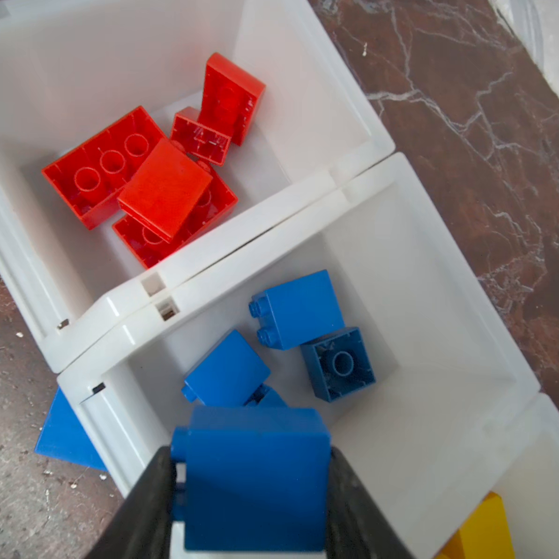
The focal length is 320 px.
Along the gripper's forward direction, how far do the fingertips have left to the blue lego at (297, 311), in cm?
8.5 cm

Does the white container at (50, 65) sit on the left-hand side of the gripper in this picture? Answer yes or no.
Yes

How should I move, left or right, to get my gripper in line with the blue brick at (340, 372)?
Right

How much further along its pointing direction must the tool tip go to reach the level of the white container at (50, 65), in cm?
10.5 cm

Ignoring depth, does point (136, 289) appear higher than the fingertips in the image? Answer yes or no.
Yes

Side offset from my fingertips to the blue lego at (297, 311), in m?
0.031 m right

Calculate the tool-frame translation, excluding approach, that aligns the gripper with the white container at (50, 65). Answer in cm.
8.3 cm left, 10.3 cm up

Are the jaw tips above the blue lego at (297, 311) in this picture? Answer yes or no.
No

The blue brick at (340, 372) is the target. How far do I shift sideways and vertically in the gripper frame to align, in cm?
6.0 cm right, 4.4 cm down

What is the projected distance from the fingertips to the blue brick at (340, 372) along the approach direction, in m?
0.082 m

